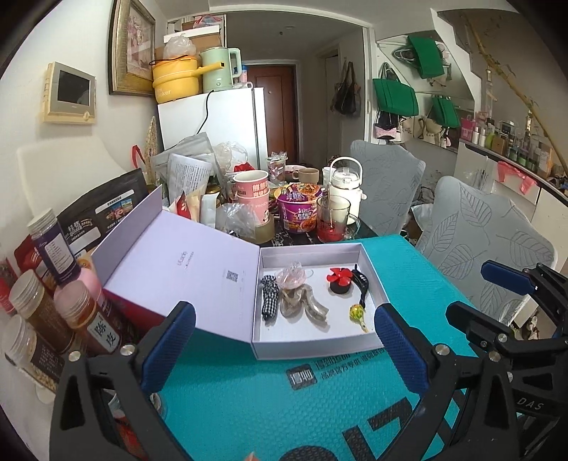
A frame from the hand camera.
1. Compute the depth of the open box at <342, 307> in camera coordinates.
~0.38 metres
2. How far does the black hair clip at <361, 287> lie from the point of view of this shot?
~0.40 metres
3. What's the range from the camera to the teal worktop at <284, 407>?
~0.24 metres
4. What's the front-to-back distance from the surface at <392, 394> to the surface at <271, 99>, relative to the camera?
~3.05 metres
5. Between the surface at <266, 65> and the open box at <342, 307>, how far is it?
~4.07 metres
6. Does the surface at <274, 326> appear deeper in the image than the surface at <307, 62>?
No
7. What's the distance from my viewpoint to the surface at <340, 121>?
~2.26 metres
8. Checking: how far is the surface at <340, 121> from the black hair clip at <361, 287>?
~2.46 metres
